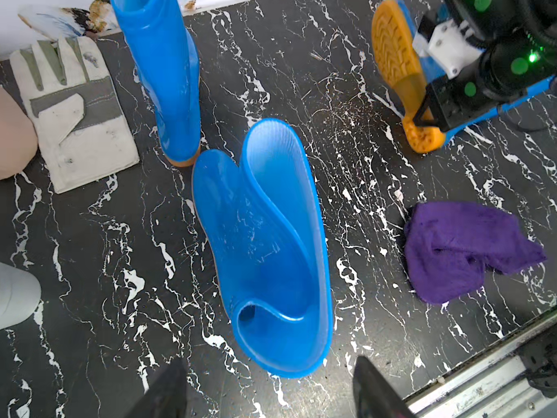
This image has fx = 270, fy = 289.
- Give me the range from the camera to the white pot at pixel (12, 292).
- 12.4 in
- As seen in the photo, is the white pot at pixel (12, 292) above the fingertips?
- yes
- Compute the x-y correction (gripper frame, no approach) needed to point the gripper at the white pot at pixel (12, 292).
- left: 11.7 in, down: 4.9 in
